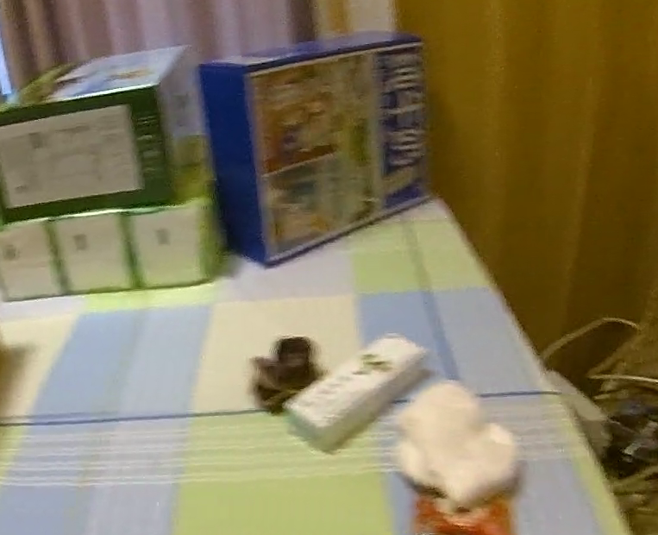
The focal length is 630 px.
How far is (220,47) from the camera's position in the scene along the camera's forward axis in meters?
1.616

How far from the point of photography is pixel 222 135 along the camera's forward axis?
0.693 metres

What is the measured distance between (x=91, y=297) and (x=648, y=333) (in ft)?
2.771

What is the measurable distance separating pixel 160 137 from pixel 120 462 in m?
0.329

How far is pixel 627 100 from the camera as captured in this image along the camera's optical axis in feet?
2.998

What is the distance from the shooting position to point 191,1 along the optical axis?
60.05 inches

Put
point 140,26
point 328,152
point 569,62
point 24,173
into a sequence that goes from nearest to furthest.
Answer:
point 24,173 → point 328,152 → point 569,62 → point 140,26

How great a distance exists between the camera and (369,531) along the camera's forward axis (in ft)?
1.315

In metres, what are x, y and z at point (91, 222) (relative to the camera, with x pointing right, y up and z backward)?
(-0.247, 0.053, -0.654)

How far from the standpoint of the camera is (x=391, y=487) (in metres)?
0.437

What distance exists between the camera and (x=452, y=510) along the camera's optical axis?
0.392m

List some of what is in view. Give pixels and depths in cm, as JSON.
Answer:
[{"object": "long box", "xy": [359, 392], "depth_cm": 49.0}, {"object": "red packet", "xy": [461, 521], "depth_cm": 38.6}]

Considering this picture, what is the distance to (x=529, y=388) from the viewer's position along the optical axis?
0.533m

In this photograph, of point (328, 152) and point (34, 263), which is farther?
point (328, 152)

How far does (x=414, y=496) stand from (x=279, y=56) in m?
0.463

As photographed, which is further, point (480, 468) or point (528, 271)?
point (528, 271)

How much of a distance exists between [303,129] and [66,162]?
0.832 ft

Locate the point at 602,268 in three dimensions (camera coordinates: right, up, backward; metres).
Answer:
(0.467, 0.015, -1.038)
